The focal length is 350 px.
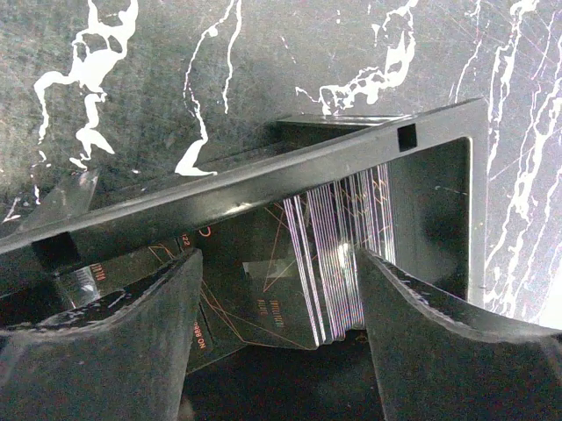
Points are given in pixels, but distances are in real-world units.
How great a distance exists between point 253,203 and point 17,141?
98 millimetres

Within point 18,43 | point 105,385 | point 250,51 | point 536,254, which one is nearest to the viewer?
point 105,385

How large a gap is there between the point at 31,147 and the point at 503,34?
0.257m

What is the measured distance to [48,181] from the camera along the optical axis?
0.422 ft

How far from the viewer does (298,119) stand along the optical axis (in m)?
0.151

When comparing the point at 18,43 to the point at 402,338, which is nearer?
the point at 402,338

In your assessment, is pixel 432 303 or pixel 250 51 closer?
pixel 432 303

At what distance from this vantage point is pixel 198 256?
0.131 metres

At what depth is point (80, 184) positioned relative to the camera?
0.117m

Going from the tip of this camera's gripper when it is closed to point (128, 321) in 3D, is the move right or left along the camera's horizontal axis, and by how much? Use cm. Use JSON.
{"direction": "left", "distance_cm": 3.2}

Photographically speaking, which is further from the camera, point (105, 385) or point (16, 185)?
point (16, 185)

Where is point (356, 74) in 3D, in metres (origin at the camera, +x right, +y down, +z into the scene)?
(0.036, -0.070, 0.172)

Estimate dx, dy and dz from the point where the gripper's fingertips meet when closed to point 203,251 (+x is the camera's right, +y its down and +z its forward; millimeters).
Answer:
(-34, -3, 4)

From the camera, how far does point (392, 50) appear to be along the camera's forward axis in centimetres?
17.8

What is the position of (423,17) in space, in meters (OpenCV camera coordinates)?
(0.074, -0.105, 0.181)

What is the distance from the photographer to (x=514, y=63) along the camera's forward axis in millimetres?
220

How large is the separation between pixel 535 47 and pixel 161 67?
238mm

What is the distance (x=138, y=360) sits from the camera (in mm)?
70

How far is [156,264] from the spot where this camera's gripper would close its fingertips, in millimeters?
55

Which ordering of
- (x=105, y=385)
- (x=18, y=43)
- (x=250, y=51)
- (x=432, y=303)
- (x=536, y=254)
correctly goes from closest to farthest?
(x=105, y=385), (x=432, y=303), (x=18, y=43), (x=250, y=51), (x=536, y=254)

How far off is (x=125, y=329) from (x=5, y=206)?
0.094 meters

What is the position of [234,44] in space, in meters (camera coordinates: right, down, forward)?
(-0.021, -0.072, 0.144)

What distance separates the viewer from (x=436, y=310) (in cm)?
8.0

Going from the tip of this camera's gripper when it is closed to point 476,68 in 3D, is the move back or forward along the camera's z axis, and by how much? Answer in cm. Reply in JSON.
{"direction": "forward", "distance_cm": 5.7}

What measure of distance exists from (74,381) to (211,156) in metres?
0.112

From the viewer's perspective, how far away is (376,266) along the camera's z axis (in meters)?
0.117

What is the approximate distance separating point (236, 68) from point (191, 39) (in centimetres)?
2.1
